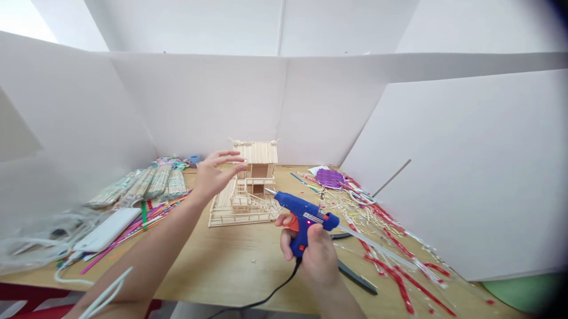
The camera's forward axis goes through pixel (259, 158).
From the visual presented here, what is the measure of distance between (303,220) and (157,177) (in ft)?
2.054

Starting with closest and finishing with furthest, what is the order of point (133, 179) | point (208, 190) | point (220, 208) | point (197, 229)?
1. point (208, 190)
2. point (197, 229)
3. point (220, 208)
4. point (133, 179)

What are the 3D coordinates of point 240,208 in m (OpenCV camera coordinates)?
(-0.065, 0.223, 0.467)

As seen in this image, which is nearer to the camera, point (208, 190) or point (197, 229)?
point (208, 190)

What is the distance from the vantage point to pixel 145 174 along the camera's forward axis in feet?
1.922

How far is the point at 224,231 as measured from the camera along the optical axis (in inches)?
16.66

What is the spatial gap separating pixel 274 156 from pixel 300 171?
1.088 feet

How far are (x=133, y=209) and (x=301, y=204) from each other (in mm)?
574

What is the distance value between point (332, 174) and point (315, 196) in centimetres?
22.5

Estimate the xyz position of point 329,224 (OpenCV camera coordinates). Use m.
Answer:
(0.101, 0.126, 0.200)

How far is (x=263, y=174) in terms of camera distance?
1.973ft

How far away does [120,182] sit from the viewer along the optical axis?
0.572m

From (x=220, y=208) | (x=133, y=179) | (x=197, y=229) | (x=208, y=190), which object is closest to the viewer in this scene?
(x=208, y=190)

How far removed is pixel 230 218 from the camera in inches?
17.33

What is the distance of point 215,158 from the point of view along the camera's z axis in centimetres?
26.4

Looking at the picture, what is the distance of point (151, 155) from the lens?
77.2 centimetres

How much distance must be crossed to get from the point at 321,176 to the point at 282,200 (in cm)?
54.2

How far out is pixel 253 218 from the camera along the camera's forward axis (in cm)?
44.9

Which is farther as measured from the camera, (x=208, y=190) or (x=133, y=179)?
(x=133, y=179)

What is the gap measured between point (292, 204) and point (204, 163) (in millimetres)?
178

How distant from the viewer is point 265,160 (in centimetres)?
47.1

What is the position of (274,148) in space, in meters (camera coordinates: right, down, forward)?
(0.051, -0.050, 0.481)
